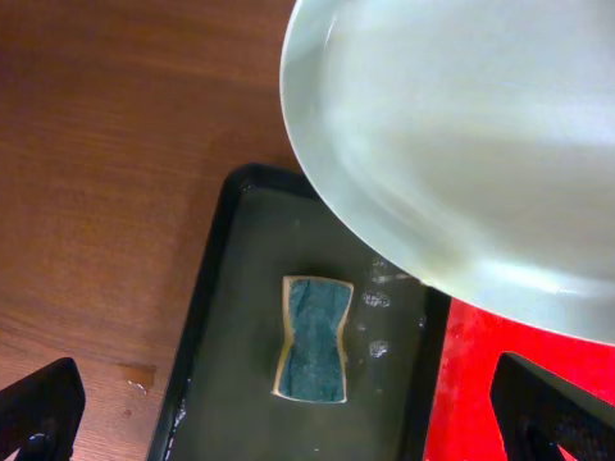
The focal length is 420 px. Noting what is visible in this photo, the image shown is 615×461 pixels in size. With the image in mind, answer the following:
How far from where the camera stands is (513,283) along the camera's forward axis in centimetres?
20.3

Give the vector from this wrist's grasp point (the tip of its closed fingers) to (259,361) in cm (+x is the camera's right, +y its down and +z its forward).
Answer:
(-3.4, 7.2, 23.9)

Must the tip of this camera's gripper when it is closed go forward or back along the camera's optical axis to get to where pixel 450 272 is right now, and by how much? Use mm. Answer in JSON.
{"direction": "forward", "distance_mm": 109}

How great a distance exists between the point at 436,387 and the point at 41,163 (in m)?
0.39

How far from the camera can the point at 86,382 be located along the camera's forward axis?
33.2 cm

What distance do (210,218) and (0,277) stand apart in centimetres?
18.9

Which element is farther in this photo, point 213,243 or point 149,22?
point 149,22

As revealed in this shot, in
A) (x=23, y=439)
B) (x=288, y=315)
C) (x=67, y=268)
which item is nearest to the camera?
(x=23, y=439)

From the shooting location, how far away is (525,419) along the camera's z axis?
8.5 cm

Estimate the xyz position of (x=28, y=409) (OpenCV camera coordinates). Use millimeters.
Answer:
(-52, 33, 74)

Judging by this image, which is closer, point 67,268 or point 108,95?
point 67,268

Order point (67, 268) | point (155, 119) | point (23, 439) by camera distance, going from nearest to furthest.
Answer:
point (23, 439), point (67, 268), point (155, 119)

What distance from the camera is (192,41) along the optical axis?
39.6 cm

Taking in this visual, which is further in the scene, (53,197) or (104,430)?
(53,197)

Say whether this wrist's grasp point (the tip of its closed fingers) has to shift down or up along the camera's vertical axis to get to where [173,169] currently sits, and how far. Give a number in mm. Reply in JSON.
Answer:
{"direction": "up", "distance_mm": 89}

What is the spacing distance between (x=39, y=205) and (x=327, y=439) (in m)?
0.32

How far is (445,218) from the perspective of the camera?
201 mm

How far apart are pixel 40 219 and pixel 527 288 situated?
1.240ft

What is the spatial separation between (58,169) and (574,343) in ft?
1.54

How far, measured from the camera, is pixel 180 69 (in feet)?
1.28

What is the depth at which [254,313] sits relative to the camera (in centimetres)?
34.1

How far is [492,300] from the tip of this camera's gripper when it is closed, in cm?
14.2

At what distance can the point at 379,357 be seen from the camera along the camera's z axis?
33.6 centimetres

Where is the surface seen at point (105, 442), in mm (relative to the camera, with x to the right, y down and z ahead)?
(-162, 170, 323)

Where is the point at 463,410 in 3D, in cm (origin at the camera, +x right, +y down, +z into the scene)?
(12.3, 14.3, 33.2)

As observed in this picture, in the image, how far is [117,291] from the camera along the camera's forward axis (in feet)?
1.14

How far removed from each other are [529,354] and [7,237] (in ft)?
1.49
